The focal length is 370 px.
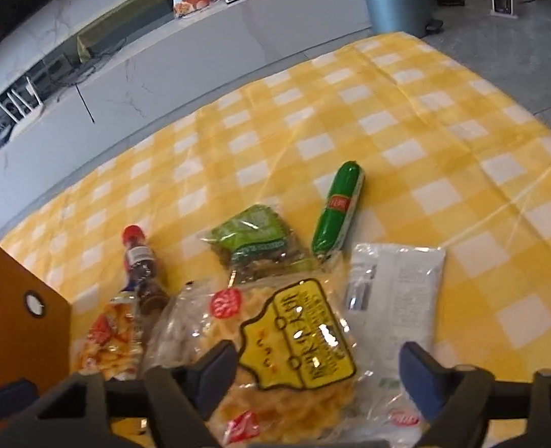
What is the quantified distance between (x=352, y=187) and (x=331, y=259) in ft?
0.194

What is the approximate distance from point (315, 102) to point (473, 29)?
1.262m

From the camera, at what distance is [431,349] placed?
198 millimetres

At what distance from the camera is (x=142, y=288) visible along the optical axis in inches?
10.95

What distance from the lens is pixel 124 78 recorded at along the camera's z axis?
52.93 inches

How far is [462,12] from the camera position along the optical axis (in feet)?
4.398

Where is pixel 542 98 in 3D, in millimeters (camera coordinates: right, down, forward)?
(757, -389, 867)

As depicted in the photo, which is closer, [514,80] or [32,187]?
[514,80]

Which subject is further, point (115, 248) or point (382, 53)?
point (382, 53)

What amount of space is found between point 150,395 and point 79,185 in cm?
50.8

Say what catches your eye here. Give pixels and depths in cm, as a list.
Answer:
- orange-walled box [10, 338]: 24.1 cm
- yellow label [297, 358]: 17.6 cm
- white foil sachet [401, 292]: 22.2 cm

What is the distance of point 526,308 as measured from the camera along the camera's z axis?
0.192 metres

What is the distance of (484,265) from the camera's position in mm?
221

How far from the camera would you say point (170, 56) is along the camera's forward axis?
1.343 metres

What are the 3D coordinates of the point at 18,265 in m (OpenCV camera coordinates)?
(-0.238, 0.031, 0.289)

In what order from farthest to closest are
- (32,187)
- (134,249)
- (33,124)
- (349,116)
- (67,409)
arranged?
(32,187) > (33,124) > (349,116) > (134,249) > (67,409)

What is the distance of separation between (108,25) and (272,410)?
5.702 ft

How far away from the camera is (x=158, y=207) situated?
38.6 centimetres
